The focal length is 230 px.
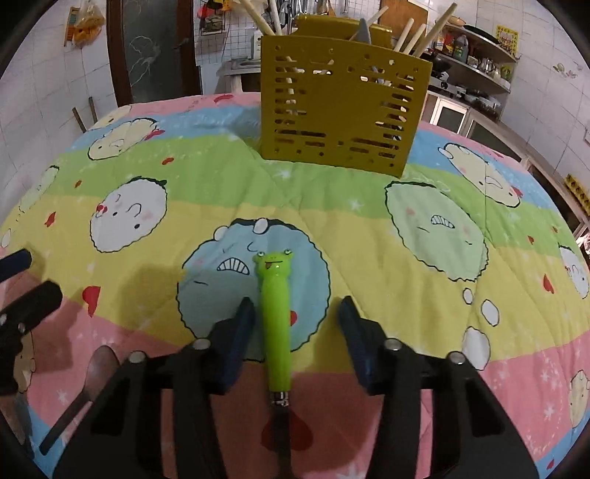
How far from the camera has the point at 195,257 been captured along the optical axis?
142 millimetres

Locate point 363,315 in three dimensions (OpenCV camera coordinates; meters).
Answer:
(0.039, 0.042, 0.122)

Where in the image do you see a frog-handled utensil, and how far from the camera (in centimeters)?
(276, 316), 11.1 centimeters

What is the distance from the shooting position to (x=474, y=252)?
0.154m

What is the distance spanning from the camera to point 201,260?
14.1cm

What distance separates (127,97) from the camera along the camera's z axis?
1.013 m

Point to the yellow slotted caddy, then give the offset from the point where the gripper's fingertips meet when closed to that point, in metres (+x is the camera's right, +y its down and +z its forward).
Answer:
[340, 107], offset (0.039, -0.157, 0.046)

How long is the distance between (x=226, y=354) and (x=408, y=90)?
0.228 meters

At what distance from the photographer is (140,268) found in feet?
0.434

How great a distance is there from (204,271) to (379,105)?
0.643 ft

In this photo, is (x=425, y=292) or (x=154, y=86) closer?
(x=425, y=292)

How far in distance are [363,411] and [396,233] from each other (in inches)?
4.95

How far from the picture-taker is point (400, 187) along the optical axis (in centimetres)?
19.8

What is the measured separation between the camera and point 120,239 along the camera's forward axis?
0.146 metres

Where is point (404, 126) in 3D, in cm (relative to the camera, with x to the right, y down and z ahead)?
(10.2, -10.9, 17.7)

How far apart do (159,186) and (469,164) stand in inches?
16.00

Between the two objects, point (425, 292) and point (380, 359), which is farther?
point (425, 292)

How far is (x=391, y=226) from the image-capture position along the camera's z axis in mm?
165

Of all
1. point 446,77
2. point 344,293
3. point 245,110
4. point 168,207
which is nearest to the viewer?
point 344,293
